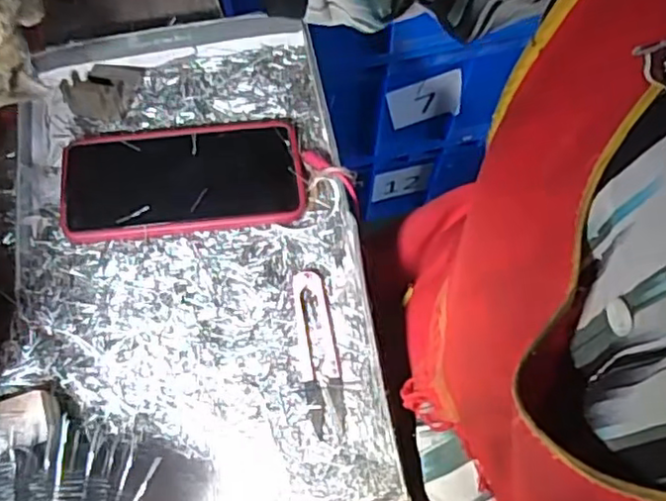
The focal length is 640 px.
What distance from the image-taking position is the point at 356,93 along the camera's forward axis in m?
0.82

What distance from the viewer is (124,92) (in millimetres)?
470

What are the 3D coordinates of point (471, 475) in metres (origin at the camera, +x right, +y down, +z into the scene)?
(0.067, 0.110, 0.321)

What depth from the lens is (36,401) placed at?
323 mm

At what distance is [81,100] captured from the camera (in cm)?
45.3

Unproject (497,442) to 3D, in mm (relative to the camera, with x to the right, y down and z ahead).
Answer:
(74, 87, 298)

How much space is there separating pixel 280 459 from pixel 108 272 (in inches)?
6.27

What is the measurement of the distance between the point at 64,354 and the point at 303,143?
0.701ft

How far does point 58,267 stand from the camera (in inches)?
15.79

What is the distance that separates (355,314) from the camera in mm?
415

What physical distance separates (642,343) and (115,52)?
0.41 metres

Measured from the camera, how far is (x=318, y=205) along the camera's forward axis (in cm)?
44.1

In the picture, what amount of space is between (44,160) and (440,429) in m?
0.33

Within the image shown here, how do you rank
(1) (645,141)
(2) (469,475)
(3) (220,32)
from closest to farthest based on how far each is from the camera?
(1) (645,141) < (2) (469,475) < (3) (220,32)

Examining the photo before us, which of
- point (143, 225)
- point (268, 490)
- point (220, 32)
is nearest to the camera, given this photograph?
point (268, 490)

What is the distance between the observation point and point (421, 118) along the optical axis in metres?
0.92

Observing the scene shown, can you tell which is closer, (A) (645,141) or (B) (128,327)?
(A) (645,141)

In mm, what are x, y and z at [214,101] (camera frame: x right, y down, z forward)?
(-89, -111, 474)

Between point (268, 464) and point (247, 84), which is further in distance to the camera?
point (247, 84)

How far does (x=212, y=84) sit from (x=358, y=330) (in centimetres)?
21.6

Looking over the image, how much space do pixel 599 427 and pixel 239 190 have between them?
27.5 centimetres

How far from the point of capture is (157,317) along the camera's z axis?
0.40 m

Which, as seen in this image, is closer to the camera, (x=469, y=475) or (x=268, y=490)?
(x=469, y=475)
